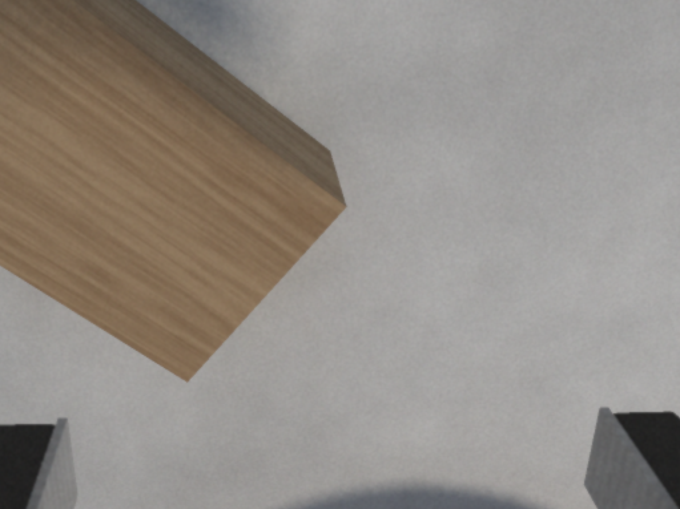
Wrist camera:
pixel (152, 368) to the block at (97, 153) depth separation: 5.8 cm
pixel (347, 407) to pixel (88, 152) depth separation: 6.9 cm
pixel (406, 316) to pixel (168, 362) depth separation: 3.8 cm
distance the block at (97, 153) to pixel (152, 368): 7.4 cm
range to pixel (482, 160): 17.7 cm
